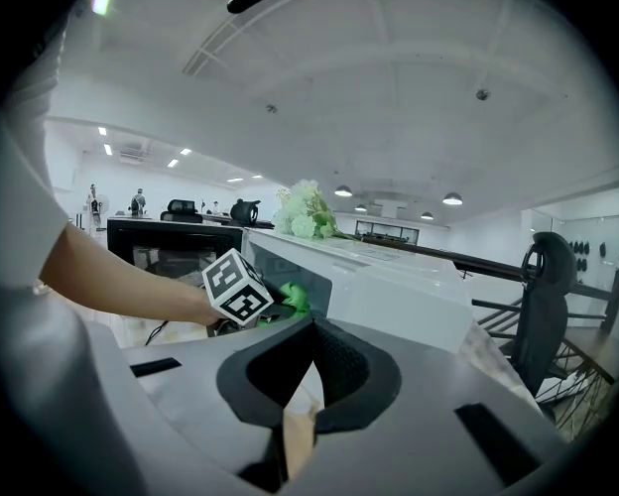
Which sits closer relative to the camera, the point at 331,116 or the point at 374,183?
the point at 331,116

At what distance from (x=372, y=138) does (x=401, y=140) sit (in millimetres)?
673

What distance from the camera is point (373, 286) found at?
9.8 centimetres

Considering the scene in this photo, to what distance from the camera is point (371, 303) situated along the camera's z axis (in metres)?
0.099

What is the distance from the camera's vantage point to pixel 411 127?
7.154 feet

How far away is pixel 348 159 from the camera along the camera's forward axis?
12.534ft

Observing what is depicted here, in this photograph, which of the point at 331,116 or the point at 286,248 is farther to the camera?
the point at 331,116

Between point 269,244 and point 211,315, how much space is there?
158mm

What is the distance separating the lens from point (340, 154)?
368.4cm

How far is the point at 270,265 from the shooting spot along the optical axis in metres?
0.460

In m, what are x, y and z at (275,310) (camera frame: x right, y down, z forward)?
(-0.068, 0.122, 0.281)

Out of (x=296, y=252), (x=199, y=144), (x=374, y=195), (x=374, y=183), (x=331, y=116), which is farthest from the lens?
(x=374, y=195)

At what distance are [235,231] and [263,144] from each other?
3.506 meters

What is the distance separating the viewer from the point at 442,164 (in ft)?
8.589

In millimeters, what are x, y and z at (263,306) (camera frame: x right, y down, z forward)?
(-71, 90, 219)

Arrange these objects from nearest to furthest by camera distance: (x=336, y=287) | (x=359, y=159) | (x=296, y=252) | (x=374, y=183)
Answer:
(x=336, y=287) < (x=296, y=252) < (x=359, y=159) < (x=374, y=183)

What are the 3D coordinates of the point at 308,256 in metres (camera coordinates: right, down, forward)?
(-0.002, 0.011, 0.193)

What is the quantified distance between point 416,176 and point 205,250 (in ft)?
16.761

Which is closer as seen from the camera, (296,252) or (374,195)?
(296,252)

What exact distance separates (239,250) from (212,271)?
0.176m

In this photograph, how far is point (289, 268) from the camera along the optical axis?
0.513m

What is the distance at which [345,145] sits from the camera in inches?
130.66

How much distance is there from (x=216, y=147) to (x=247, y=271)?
339.2 cm
